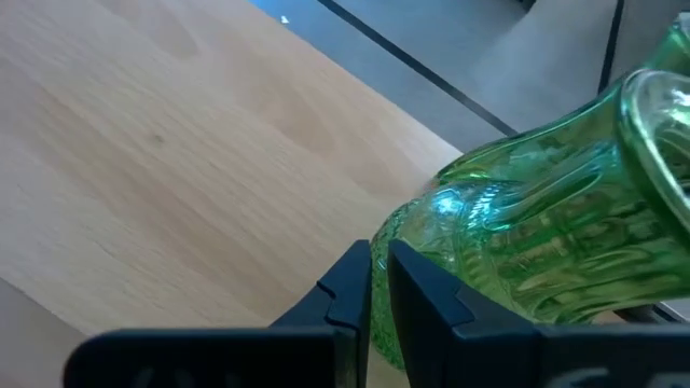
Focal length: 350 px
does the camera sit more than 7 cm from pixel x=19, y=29 yes
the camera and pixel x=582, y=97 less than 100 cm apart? no
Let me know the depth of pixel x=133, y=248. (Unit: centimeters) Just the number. 14.6
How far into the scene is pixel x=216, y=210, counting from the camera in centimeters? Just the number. 16.3
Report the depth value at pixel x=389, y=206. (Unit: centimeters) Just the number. 19.6
